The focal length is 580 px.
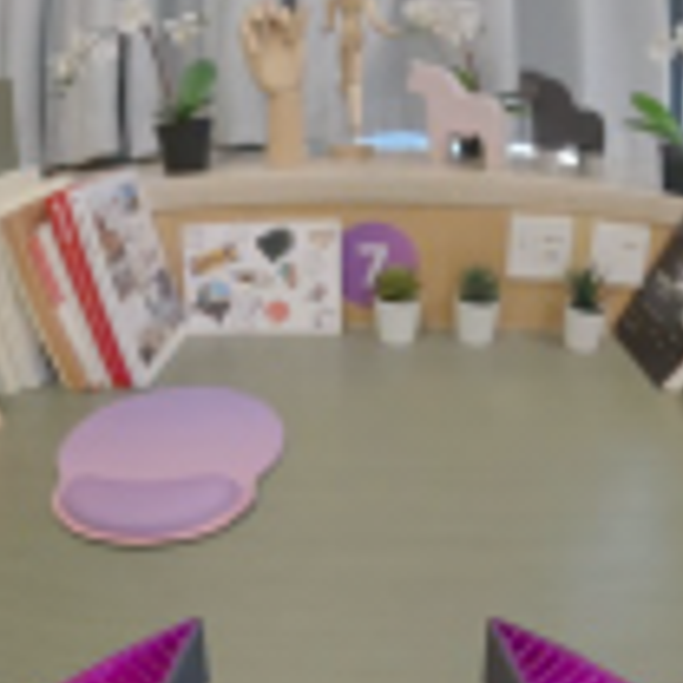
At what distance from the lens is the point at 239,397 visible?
2.023 ft

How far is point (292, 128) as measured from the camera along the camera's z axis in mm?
754

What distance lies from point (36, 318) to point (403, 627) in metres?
0.520

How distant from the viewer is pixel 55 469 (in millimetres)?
510

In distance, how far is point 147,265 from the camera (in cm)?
70.0

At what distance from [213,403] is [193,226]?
0.270m

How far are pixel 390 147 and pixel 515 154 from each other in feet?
0.709

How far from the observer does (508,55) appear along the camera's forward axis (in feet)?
3.076

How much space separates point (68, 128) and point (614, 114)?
1046 mm

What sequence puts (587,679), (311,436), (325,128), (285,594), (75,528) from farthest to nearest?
(325,128) > (311,436) > (75,528) > (285,594) > (587,679)

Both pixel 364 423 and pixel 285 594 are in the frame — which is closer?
pixel 285 594

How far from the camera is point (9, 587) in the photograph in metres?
0.368

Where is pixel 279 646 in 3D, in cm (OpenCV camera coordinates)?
(-4.1, 19.8, 33.6)

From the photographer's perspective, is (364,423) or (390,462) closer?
(390,462)

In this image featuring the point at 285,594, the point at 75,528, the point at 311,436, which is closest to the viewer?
the point at 285,594

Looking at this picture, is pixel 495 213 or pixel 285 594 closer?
pixel 285 594

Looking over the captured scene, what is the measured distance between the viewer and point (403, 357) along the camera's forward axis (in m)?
0.710

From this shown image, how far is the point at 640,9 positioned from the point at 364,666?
1212 mm

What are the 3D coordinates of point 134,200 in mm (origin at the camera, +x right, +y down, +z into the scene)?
(-264, -187, 695)

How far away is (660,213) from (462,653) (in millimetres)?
660

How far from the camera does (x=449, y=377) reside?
66.4 cm

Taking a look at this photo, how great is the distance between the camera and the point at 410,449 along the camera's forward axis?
0.536m

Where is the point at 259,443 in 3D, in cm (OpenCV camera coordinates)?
(-7.8, 9.6, 53.7)
